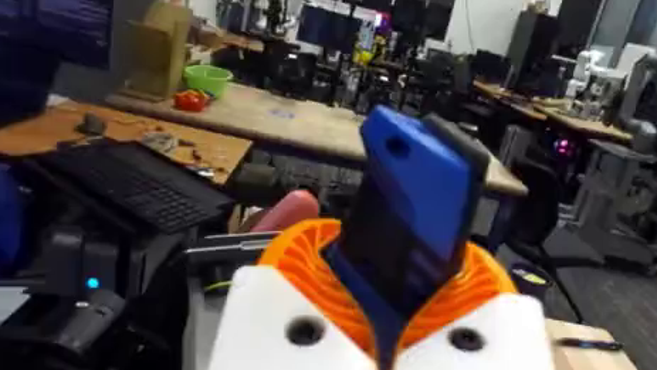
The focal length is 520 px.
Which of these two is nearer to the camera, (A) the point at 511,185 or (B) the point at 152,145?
(B) the point at 152,145

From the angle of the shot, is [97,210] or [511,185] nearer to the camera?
[97,210]

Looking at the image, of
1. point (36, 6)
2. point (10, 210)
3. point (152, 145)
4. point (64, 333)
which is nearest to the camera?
point (64, 333)

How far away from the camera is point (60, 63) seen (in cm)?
193.0

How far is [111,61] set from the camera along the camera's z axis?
1918 millimetres

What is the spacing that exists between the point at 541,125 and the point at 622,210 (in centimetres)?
87.2

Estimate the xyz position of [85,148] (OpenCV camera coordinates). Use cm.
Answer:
(-58.3, -8.9, 130.4)

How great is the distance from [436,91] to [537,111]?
1185 mm

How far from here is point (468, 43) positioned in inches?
244.84

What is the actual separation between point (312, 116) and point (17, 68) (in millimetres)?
1392

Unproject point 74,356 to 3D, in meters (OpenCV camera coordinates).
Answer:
(-0.156, 0.106, 0.333)

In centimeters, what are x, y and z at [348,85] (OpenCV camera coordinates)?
(16.7, -81.2, 424.4)

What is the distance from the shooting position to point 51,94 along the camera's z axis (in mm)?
2102

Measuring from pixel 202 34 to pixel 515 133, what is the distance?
98.65 inches

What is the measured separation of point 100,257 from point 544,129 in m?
3.420

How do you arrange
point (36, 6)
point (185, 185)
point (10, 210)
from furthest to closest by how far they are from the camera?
point (36, 6) → point (10, 210) → point (185, 185)

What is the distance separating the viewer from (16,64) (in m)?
1.916

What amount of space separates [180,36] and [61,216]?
50.50 inches

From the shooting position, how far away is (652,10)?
515.5 cm

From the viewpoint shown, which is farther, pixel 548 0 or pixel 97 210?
pixel 548 0

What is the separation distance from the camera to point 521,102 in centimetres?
431.0

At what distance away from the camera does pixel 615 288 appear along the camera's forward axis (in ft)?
10.104

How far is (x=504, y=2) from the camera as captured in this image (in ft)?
20.008
